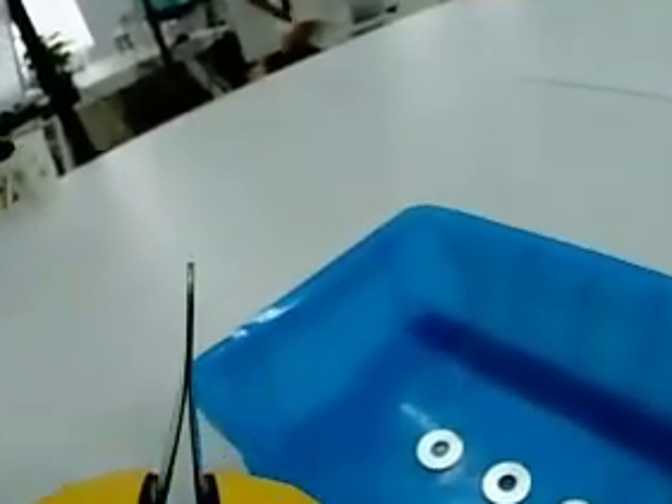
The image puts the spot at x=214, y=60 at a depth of 238.4 cm.
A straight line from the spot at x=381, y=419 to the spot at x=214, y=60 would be 250.5 cm long.
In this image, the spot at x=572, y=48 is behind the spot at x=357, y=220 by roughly 21.3 cm.
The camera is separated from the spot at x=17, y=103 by 55.6 cm.
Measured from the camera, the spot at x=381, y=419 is 18.5 cm away.
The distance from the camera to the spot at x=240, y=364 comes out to 16.5 cm.
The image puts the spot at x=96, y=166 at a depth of 60.3 cm.
